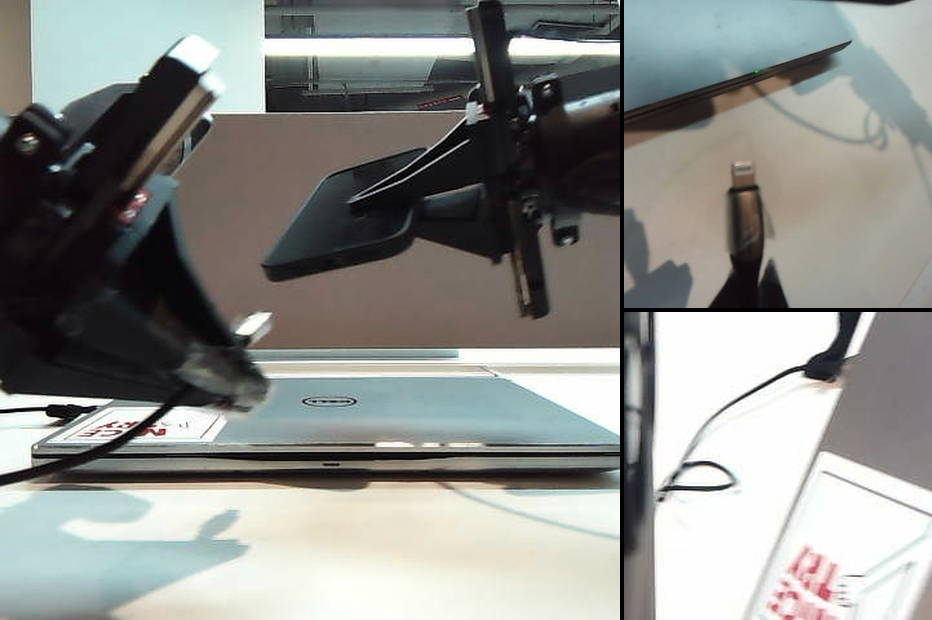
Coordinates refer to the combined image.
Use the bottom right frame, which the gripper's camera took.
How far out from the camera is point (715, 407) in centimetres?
50.2

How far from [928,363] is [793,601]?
0.391ft

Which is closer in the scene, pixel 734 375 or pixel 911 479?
pixel 911 479

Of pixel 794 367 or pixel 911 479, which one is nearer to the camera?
pixel 911 479

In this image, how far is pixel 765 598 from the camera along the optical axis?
0.312 meters

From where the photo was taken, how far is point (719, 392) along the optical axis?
0.505 metres

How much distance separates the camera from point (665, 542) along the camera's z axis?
489 mm

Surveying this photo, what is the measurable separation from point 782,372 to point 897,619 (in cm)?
22.1

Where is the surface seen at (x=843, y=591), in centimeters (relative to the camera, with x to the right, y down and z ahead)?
(2.6, 5.2, 27.0)

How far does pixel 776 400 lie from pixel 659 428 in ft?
0.677

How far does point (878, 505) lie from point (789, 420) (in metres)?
0.139

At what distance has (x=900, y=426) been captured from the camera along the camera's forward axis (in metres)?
0.279

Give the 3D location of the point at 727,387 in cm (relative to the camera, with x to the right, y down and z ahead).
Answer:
(-3.9, -6.1, 49.4)

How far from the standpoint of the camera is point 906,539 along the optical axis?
252 millimetres

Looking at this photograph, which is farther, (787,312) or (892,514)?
(787,312)

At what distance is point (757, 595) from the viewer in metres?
0.319

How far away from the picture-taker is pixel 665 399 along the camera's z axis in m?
0.612
